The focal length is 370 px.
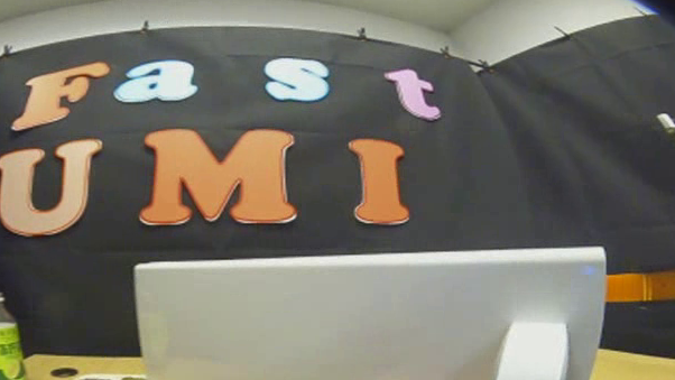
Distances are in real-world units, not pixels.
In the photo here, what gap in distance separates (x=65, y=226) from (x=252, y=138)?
0.55 meters

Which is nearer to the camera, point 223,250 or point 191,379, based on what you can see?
point 191,379

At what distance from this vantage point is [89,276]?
27.43 inches

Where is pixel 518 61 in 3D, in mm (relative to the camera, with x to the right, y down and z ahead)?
(696, -592, 1163)

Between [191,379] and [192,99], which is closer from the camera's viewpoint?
[191,379]

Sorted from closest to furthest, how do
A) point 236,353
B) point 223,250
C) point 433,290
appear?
1. point 433,290
2. point 236,353
3. point 223,250

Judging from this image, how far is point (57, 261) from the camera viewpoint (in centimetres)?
68.9

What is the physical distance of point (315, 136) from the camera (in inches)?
35.61

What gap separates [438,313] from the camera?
14.6 centimetres

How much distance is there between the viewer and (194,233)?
77.7 centimetres

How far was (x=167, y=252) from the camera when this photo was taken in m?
0.75

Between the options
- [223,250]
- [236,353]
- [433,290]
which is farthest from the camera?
[223,250]

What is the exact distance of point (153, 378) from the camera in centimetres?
27.4

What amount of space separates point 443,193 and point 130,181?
31.07 inches

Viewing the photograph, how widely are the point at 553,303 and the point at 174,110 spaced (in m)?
0.97

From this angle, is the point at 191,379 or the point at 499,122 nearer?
the point at 191,379

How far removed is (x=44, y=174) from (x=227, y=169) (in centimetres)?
52.6

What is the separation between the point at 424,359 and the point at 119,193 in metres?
0.87

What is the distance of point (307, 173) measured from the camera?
0.86m

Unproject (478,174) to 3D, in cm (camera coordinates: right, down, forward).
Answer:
(38.5, -6.6, 93.6)

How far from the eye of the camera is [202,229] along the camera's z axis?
783 millimetres

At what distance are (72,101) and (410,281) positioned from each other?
3.677ft

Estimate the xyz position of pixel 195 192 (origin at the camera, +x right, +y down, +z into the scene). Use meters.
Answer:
(-0.335, -0.003, 0.812)
